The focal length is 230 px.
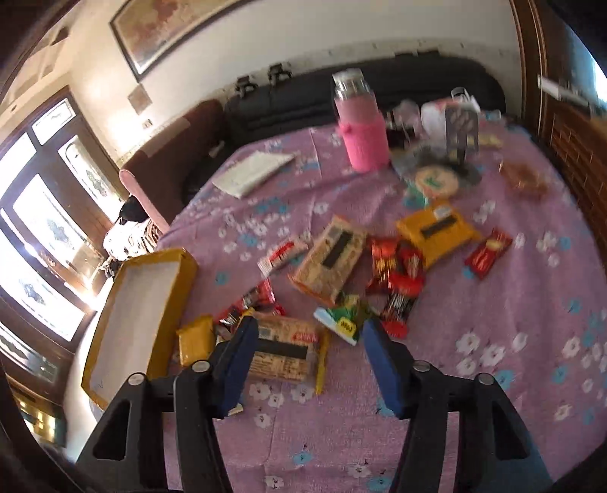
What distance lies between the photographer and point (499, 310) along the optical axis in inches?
7.57

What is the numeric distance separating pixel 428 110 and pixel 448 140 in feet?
0.439

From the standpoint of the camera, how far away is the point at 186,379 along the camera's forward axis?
0.210 ft

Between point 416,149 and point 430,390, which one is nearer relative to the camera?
point 430,390

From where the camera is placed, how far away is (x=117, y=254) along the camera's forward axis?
203.7 centimetres

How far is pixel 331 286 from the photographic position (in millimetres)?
263

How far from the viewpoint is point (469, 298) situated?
217mm

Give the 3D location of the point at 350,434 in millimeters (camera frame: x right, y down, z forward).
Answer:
(39, 169, 178)

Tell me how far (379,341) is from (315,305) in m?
0.193

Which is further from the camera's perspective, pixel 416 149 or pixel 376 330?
pixel 416 149

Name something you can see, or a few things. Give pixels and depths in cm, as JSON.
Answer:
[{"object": "biscuit pack", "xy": [285, 350], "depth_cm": 22.7}, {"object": "purple floral tabletop", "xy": [493, 303], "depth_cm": 20.0}, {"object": "empty yellow tray", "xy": [178, 288], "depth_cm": 33.5}]

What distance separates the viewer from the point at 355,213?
34.6 centimetres

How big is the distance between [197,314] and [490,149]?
2.111ft

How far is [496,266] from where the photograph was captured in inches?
8.74

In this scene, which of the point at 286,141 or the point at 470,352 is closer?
the point at 470,352

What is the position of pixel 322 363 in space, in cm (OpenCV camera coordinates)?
(1.4, 10.9, 23.0)

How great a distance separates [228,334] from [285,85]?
5.062 ft

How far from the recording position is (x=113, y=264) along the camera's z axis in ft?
7.268
